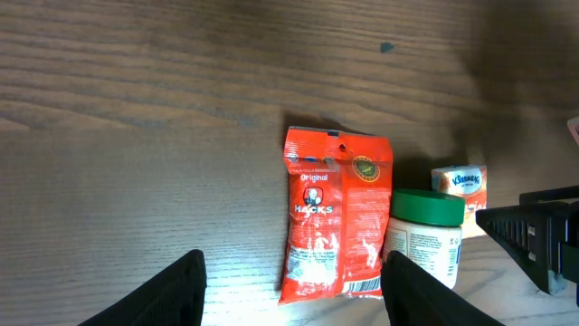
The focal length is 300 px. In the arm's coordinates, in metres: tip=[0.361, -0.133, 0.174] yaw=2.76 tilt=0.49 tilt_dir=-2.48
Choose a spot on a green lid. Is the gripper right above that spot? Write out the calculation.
Green lid: pixel (427, 207)
Going straight down, the gripper lands at: (239, 192)
Error right in the picture ≈ 0.155 m
Error up in the picture ≈ -0.009 m
Picture right, in the arm's axes = (cos(yaw), sin(yaw)) = (cos(2.76), sin(2.76)) = (-0.928, 0.372)
Picture up, in the arm's axes = (-sin(yaw), cos(yaw)) = (-0.372, -0.928)
Move = error right × picture right + error up × picture up = 0.155 × (-0.928, 0.372) + (-0.009) × (-0.372, -0.928) = (-0.140, 0.066) m
Goal = tip + move = (0.361, -0.133) + (-0.140, 0.066) = (0.221, -0.067) m
Distance to move = √((-0.140)² + 0.066²) = 0.155 m
Lined up (within 0.02 m)? 0.155 ≥ 0.02, so no
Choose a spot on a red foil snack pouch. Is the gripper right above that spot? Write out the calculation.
Red foil snack pouch: pixel (338, 162)
Going straight down, the gripper lands at: (239, 192)
Error right in the picture ≈ 0.085 m
Error up in the picture ≈ 0.029 m
Picture right, in the arm's axes = (cos(yaw), sin(yaw)) = (cos(2.76), sin(2.76)) = (-0.928, 0.372)
Picture up, in the arm's axes = (-sin(yaw), cos(yaw)) = (-0.372, -0.928)
Move = error right × picture right + error up × picture up = 0.085 × (-0.928, 0.372) + 0.029 × (-0.372, -0.928) = (-0.090, 0.005) m
Goal = tip + move = (0.361, -0.133) + (-0.090, 0.005) = (0.271, -0.128) m
Distance to move = √((-0.090)² + 0.005²) = 0.090 m
Lined up (within 0.02 m)? 0.090 ≥ 0.02, so no
